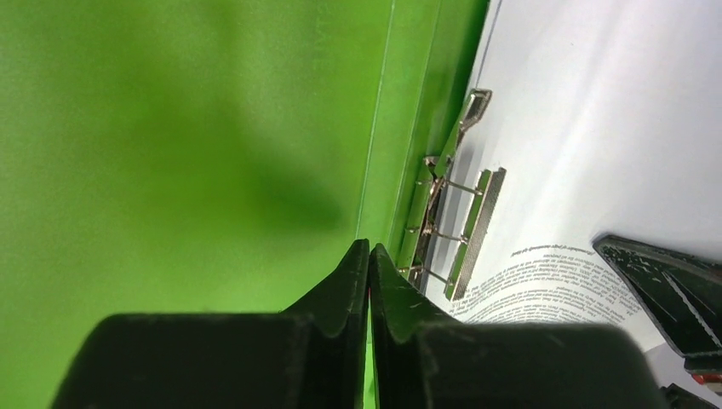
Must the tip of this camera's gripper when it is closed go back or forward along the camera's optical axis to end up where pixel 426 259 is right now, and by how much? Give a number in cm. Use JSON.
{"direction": "forward", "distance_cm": 2.9}

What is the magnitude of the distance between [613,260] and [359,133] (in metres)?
0.20

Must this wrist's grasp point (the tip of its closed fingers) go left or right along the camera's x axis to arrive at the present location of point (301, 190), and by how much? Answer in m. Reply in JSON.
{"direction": "left", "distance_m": 0.025}

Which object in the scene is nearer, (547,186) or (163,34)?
(163,34)

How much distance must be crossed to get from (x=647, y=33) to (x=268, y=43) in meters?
0.17

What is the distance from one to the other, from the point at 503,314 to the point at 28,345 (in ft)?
0.82

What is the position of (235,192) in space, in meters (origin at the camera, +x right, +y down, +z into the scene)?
(-0.046, -0.004, 0.127)

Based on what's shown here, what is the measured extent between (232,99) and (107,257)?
6.5 cm

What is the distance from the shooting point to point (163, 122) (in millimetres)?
105

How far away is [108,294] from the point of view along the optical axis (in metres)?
0.12

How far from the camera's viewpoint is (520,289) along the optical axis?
249 millimetres

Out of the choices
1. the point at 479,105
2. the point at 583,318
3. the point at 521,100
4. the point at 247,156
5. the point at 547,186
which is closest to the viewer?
the point at 247,156

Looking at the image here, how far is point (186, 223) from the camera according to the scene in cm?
12.4

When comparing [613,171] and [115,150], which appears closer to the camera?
[115,150]

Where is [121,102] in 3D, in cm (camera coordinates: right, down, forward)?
(-6.6, -2.7, 9.8)

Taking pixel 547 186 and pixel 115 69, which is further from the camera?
pixel 547 186

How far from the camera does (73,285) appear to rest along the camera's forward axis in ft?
0.38

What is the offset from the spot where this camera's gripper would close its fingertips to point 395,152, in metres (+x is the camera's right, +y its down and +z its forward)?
(0.012, -0.041, 0.003)

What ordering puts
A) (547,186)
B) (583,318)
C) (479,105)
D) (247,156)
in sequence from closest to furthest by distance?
(247,156), (479,105), (547,186), (583,318)

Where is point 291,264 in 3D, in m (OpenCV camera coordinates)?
(-0.032, 0.025, 0.156)

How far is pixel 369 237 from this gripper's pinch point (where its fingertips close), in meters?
0.02

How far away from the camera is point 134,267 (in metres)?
0.12

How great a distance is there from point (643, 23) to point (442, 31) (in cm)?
10.6

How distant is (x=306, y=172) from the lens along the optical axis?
136 millimetres

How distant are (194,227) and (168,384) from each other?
10.6cm

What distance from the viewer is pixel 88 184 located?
104mm

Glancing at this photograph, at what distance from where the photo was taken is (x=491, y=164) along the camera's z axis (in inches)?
7.02
